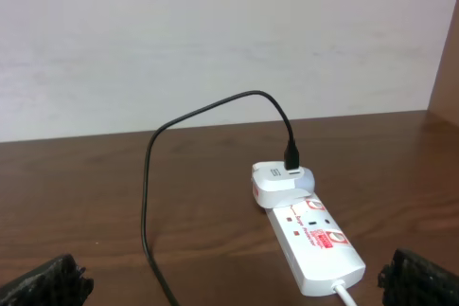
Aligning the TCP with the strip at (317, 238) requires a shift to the right.
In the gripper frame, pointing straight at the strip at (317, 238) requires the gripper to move down.
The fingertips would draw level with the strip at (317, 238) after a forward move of 17.9 cm.
